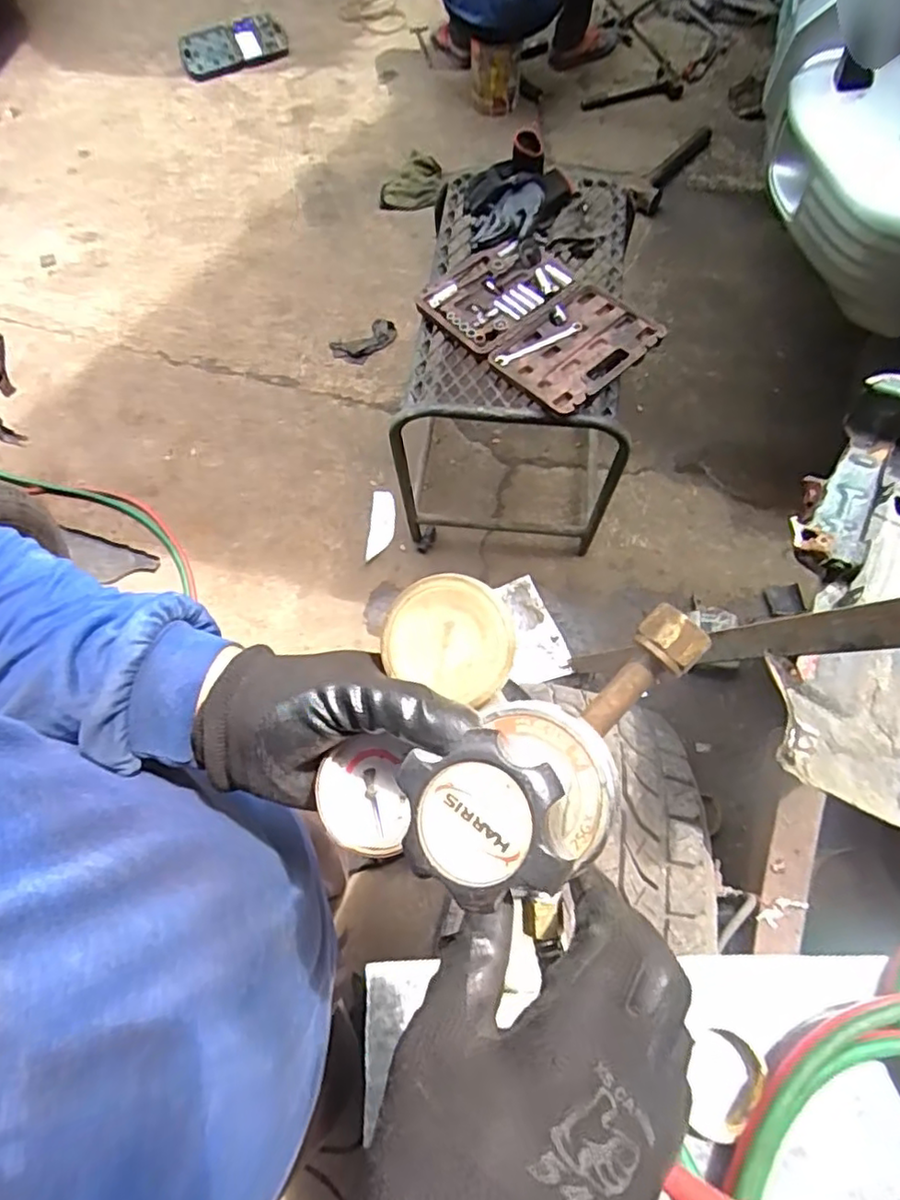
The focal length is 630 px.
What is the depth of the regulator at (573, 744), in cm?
26.7
